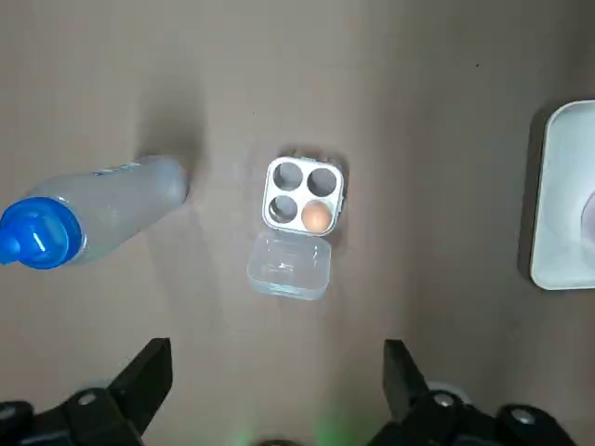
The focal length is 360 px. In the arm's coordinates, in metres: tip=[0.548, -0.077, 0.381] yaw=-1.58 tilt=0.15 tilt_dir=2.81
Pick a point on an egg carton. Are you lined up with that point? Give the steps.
Egg carton: at (298, 181)
Spot straight below the gripper: (309, 196)
Offset right in the image ~ -0.015 m
Offset up in the image ~ 0.019 m
Image right, in the arm's axes = (cos(yaw), sin(yaw)) = (cos(-1.58), sin(-1.58)) = (-0.009, -1.000)
Image up, in the arm's axes = (-sin(yaw), cos(yaw)) = (1.000, -0.009)
Move = offset right * image right + offset up * image up = -0.015 * (-0.009, -1.000) + 0.019 * (1.000, -0.009) = (0.019, 0.015) m
Goal = tip + move = (0.548, -0.077) + (0.019, 0.015) = (0.567, -0.062) m
Length of the move = sqrt(0.019**2 + 0.015**2) = 0.024 m
Lined up (within 0.02 m)? 0.024 >= 0.02, so no
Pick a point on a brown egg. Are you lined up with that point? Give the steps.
Brown egg: at (317, 217)
Spot straight below the gripper: (309, 196)
Offset right in the image ~ 0.011 m
Offset up in the image ~ -0.024 m
Image right, in the arm's axes = (cos(yaw), sin(yaw)) = (cos(-1.58), sin(-1.58)) = (-0.009, -1.000)
Image up, in the arm's axes = (-sin(yaw), cos(yaw)) = (1.000, -0.009)
Move = offset right * image right + offset up * image up = 0.011 * (-0.009, -1.000) + (-0.024) * (1.000, -0.009) = (-0.024, -0.011) m
Goal = tip + move = (0.548, -0.077) + (-0.024, -0.011) = (0.524, -0.088) m
Length of the move = sqrt((-0.024)**2 + (-0.011)**2) = 0.026 m
Lined up (within 0.02 m)? 0.026 >= 0.02, so no
